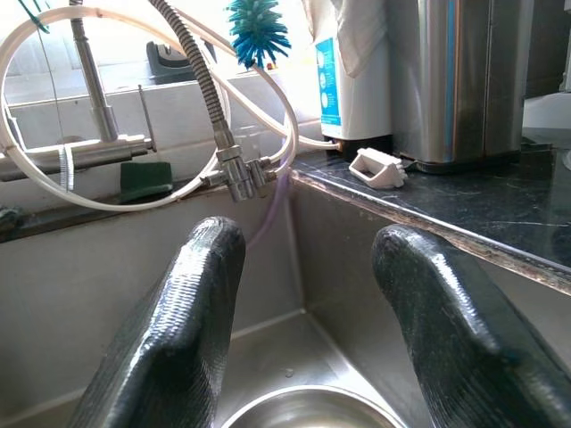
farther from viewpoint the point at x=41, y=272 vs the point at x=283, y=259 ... the point at x=283, y=259
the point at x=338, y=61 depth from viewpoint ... 40 centimeters
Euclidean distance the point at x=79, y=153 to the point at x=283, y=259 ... 29 centimeters
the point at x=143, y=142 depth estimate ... 43 centimeters
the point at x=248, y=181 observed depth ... 35 centimeters
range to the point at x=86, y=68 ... 38 centimeters
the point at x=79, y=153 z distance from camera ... 40 centimeters
